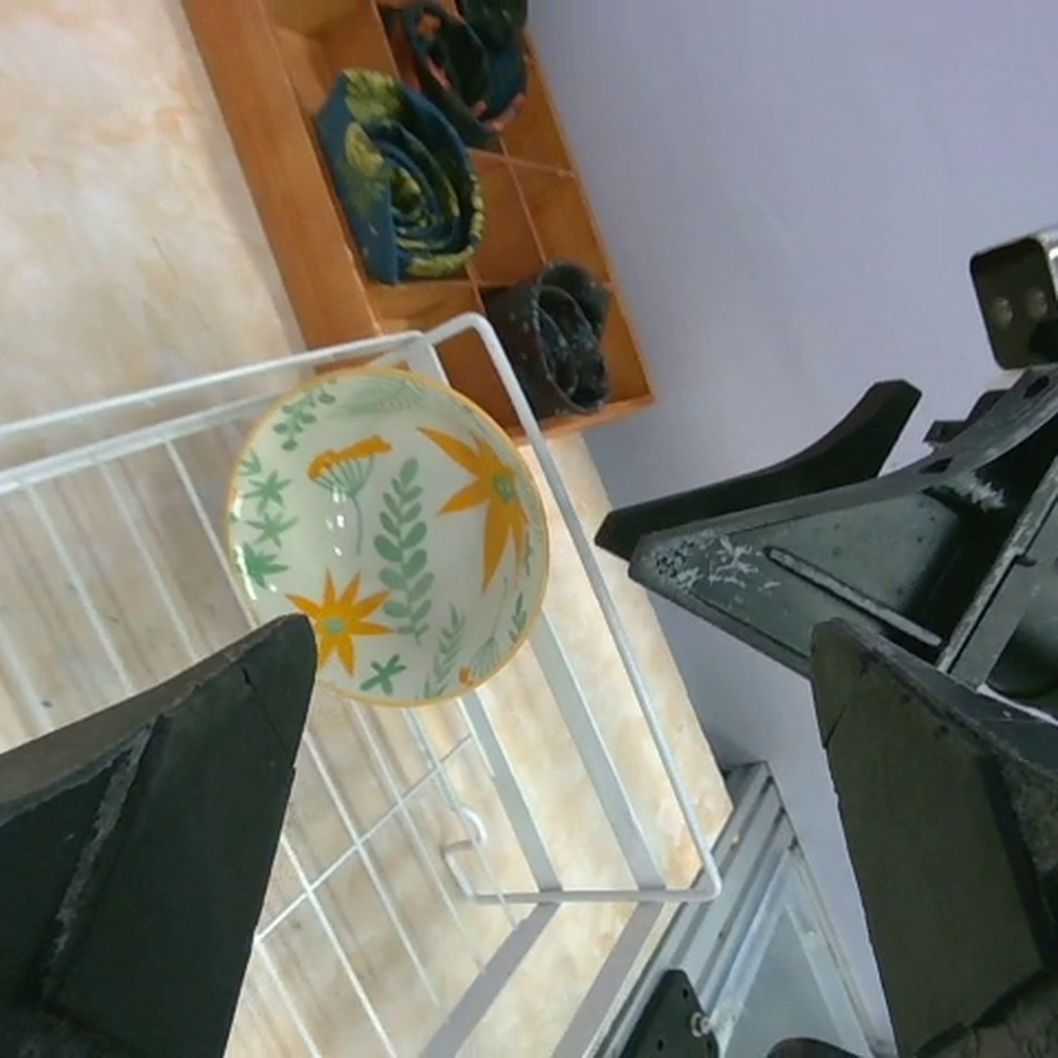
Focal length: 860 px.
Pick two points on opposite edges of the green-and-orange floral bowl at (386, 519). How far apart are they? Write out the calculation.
True span ≈ 12.0 cm
Edges: (274, 406), (506, 662)
Span in pixels = √((506 - 274)² + (662 - 406)²) = 345 px
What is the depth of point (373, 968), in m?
0.372
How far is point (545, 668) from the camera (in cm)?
36.0
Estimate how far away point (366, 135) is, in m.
0.383
